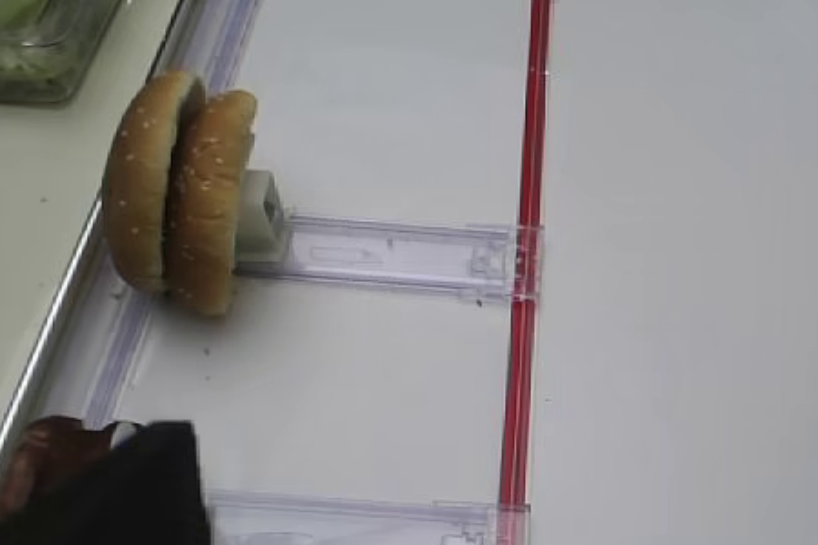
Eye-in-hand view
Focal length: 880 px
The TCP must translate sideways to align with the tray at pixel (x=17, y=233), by 8.7 inches to the left.
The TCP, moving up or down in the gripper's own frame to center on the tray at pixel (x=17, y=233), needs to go 2.6 inches down.
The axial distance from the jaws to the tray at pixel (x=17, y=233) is 10.7 inches.
